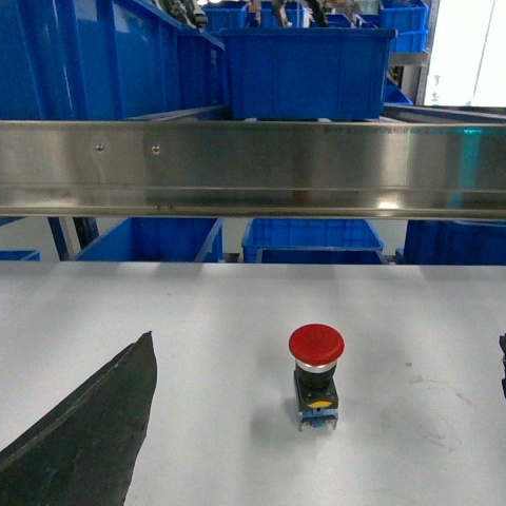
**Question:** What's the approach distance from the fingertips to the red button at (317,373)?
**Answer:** Looks like 13.6 centimeters.

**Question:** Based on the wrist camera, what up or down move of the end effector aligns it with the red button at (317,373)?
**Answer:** 14.4 centimeters down in the tool frame.

